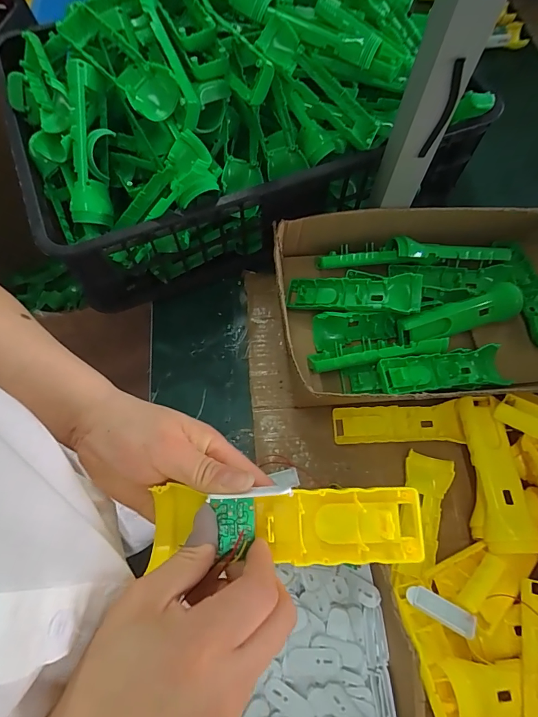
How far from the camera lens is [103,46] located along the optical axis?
45.5 cm

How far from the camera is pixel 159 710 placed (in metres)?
0.161

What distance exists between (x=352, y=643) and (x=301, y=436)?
209 mm

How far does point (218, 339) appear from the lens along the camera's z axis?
0.523 metres

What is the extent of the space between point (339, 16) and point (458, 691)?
2.287ft

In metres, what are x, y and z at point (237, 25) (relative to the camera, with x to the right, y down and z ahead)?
(-0.037, -0.395, 0.459)

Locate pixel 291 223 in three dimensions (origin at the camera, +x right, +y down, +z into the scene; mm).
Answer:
(29, -171, 490)

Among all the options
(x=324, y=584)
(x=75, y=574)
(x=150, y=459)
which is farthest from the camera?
(x=324, y=584)

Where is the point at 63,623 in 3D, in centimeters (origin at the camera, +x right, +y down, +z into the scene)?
(-8.8, 11.3, 16.8)

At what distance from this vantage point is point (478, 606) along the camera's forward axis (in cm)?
35.8

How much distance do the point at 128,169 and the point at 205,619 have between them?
0.491m

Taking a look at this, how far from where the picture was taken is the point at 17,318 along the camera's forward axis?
0.277 meters

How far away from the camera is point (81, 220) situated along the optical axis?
432 mm

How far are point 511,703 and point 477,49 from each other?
56.7 cm

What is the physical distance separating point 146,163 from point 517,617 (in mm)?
615

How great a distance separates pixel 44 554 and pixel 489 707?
38.6cm

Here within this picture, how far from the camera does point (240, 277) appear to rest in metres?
0.555

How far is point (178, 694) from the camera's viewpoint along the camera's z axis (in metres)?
0.161

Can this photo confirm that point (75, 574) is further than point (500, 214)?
No

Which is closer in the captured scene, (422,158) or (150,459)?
(150,459)

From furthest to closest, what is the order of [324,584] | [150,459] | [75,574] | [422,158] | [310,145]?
[310,145], [422,158], [324,584], [150,459], [75,574]

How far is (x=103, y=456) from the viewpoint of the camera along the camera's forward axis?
0.238 metres

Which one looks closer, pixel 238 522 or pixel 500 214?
pixel 238 522
